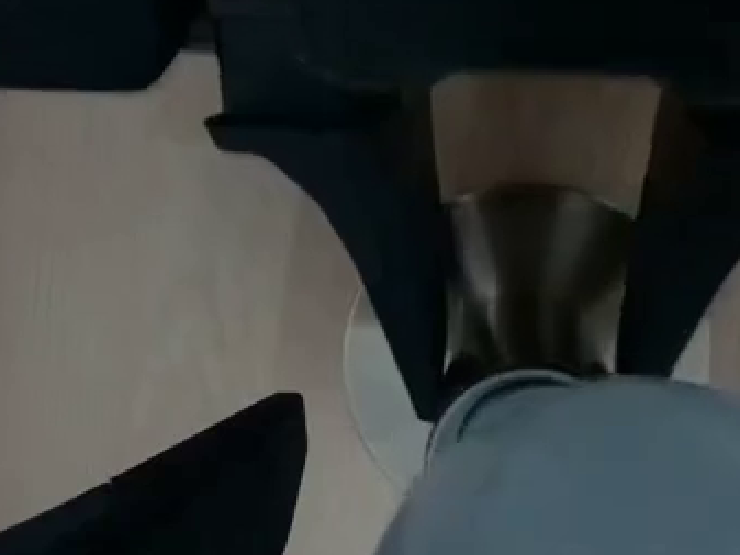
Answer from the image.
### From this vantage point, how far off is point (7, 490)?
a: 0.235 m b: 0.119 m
a

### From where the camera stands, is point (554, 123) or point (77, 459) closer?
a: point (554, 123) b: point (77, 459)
a

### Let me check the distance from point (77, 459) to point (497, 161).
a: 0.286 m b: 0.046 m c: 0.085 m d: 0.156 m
d

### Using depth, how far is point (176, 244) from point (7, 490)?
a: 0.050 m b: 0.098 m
b

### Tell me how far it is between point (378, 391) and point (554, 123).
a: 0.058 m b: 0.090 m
b

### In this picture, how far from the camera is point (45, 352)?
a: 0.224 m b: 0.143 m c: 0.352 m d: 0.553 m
a

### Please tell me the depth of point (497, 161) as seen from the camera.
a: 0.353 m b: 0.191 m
b

